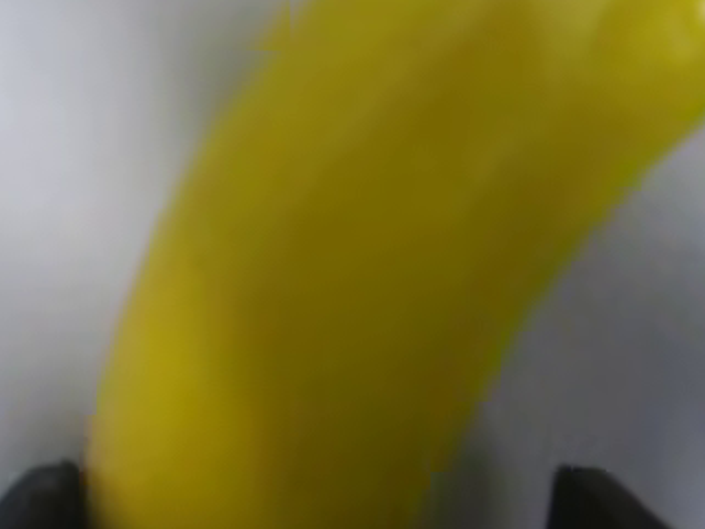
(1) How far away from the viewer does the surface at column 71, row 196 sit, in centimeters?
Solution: 12 cm
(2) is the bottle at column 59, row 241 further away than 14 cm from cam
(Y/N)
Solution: I can't see the bottle here.
